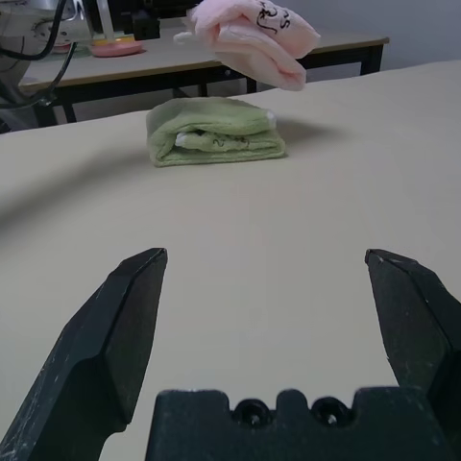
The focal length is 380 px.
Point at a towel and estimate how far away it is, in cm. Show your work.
Location: (190, 130)
Opposite edges: (148, 133), (275, 125)
Size in the image = √((275 − 148)² + (133 − 125)²) = 127 px
Real size ≈ 15.6 cm
Depth = focal length × real size ÷ size in the image = 380 × 15.6 ÷ 127 = 46.7 cm
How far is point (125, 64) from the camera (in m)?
1.205
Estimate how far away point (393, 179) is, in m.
0.415
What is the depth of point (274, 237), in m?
0.330
